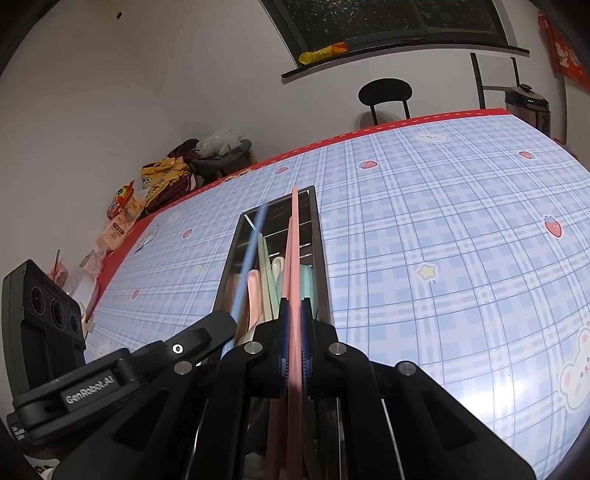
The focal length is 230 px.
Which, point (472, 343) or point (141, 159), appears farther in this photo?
point (141, 159)

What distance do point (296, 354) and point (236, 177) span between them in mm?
512

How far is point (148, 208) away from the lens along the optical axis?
2.718 feet

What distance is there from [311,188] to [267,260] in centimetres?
9.5

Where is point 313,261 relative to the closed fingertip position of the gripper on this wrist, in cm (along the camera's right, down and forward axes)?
(1.4, -2.5, 4.2)

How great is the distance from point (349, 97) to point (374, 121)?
0.224m

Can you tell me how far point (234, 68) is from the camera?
0.908 meters

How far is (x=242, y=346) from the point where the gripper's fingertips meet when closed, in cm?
5.3

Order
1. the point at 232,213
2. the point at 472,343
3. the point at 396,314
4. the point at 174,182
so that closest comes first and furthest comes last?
1. the point at 472,343
2. the point at 396,314
3. the point at 232,213
4. the point at 174,182

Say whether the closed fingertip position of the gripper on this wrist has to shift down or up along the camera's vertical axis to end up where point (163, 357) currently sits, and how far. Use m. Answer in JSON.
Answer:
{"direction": "down", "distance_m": 0.020}

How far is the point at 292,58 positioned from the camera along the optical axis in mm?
855

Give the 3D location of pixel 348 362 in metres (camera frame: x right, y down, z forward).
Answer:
(0.019, 0.041, 0.071)

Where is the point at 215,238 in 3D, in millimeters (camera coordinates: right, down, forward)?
(-126, -11, 352)

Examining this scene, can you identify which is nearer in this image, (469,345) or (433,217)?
(469,345)

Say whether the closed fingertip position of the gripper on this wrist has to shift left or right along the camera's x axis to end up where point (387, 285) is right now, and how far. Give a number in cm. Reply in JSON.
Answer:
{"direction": "right", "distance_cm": 7.5}

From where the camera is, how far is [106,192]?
0.754m

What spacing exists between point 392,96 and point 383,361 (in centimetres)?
101.2

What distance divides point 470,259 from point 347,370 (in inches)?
6.10

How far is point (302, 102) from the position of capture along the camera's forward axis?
101.4 centimetres

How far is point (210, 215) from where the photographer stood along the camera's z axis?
435mm

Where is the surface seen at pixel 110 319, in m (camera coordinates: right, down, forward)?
(-0.374, 0.151, 0.333)

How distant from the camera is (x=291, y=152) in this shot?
0.497 meters

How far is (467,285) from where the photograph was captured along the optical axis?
0.135 metres

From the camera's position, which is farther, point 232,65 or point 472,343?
point 232,65

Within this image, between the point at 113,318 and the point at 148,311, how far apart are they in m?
0.150

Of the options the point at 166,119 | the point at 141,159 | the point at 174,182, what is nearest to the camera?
the point at 174,182

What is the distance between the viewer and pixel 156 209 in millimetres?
811
